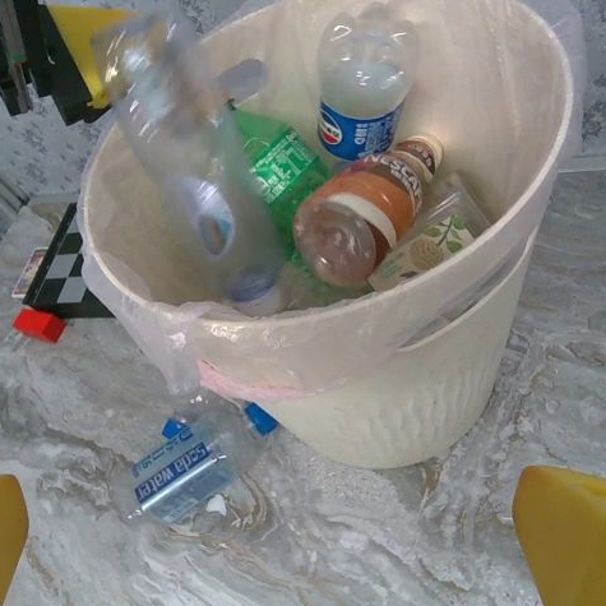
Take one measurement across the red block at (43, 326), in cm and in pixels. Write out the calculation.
Real size: about 6.2 cm
Edges: (18, 318), (61, 332)
Size in pixels = sqrt((61 - 18)^2 + (332 - 318)^2) = 45 px
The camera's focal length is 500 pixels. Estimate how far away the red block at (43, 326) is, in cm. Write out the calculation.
Depth = focal length * real size / size in pixels = 500 * 6.2 / 45 = 68.9 cm
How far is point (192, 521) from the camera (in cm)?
47.7
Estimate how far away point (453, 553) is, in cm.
39.3
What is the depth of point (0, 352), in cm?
69.3
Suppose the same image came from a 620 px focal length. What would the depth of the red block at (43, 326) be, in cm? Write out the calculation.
Depth = focal length * real size / size in pixels = 620 * 6.2 / 45 = 85.4 cm
